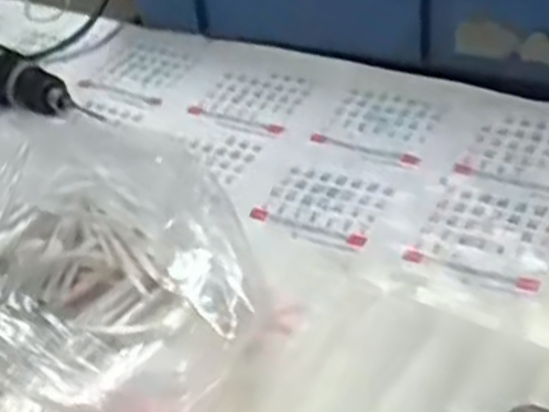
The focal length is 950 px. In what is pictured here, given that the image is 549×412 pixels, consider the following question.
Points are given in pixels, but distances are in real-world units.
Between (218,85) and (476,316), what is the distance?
247mm

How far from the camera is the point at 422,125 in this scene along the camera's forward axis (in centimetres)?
53.7

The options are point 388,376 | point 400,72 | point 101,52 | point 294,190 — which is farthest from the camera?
point 101,52

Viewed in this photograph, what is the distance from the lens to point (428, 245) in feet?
1.50

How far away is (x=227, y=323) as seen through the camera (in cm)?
39.3

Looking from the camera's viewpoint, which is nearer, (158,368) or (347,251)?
(158,368)

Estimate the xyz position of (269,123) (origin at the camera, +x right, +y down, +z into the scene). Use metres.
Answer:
(-0.003, -0.048, 0.553)

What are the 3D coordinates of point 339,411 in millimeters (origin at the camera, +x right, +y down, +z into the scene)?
(27, 84, 391)

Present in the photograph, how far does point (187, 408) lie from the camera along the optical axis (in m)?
0.38

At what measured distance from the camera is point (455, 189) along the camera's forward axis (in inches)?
19.23

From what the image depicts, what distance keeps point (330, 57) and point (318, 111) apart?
5.6 cm

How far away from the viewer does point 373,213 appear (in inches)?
18.92

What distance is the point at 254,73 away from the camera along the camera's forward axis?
23.52 inches

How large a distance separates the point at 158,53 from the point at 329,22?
0.391 feet

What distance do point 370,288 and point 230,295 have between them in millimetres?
68

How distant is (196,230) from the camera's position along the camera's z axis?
1.436 feet

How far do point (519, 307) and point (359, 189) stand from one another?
0.12 meters

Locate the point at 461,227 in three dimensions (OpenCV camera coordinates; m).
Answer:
(0.090, 0.010, 0.465)

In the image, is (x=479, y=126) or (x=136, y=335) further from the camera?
(x=479, y=126)

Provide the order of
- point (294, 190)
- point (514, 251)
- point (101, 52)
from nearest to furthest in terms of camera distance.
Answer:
point (514, 251) < point (294, 190) < point (101, 52)

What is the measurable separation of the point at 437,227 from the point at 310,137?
0.346ft

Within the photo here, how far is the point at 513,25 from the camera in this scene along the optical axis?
52.9cm
